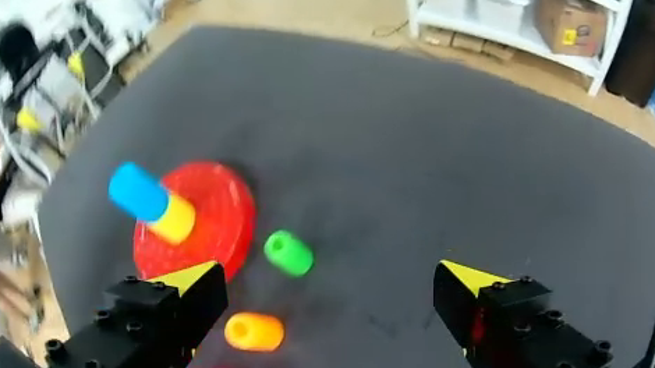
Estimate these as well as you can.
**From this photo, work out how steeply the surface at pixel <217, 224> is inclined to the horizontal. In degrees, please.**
About 3 deg.

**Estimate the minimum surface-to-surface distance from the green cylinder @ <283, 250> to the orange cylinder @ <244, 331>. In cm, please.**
About 4.4 cm.

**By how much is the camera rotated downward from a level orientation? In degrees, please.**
About 58 deg.

